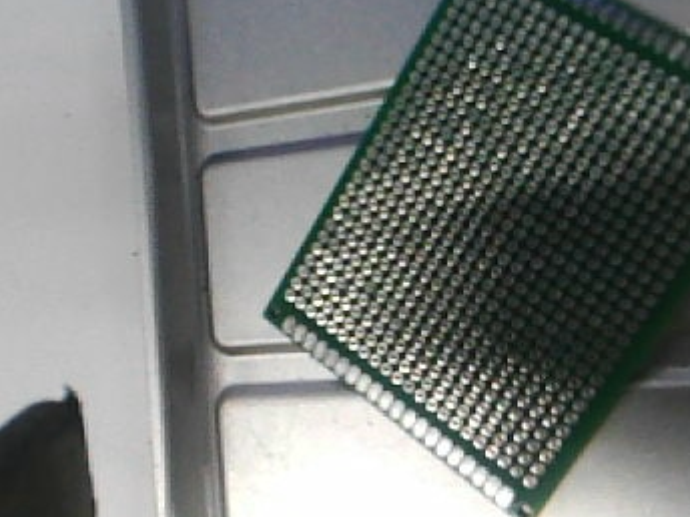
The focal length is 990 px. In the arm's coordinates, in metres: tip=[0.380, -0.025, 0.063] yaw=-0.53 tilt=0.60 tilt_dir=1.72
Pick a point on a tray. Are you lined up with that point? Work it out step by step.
Tray: at (173, 337)
Where the gripper would land if it went straight down: (525, 407)
Offset right in the image ≈ -0.069 m
Offset up in the image ≈ 0.012 m
Image right, in the arm's axes = (cos(yaw), sin(yaw)) = (cos(-0.53), sin(-0.53)) = (0.863, -0.506)
Image up, in the arm's axes = (-sin(yaw), cos(yaw)) = (0.506, 0.863)
Move = offset right × image right + offset up × image up = -0.069 × (0.863, -0.506) + 0.012 × (0.506, 0.863) = (-0.053, 0.045) m
Target = tip + move = (0.380, -0.025) + (-0.053, 0.045) = (0.327, 0.020) m
Distance to move = √((-0.053)² + 0.045²) = 0.070 m
Lined up (within 0.02 m)? 0.070 ≥ 0.02, so no
